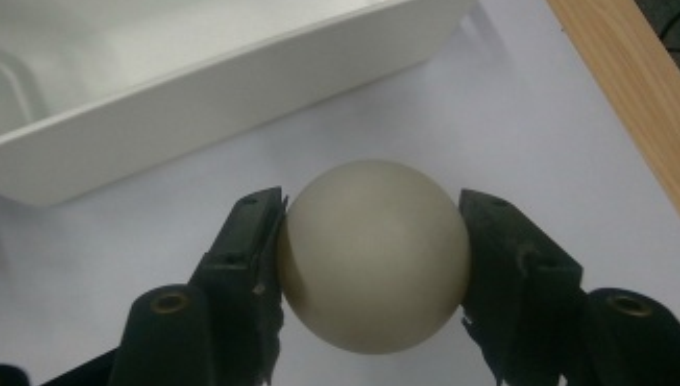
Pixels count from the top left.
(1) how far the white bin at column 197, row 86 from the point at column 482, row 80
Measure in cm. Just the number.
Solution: 20.1
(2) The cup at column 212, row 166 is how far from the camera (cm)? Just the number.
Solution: not in this picture
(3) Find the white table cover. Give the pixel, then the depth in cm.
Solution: column 530, row 130, 30.8 cm
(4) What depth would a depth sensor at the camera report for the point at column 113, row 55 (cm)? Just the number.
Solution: 26.6
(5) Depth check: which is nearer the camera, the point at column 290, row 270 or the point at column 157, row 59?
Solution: point at column 290, row 270
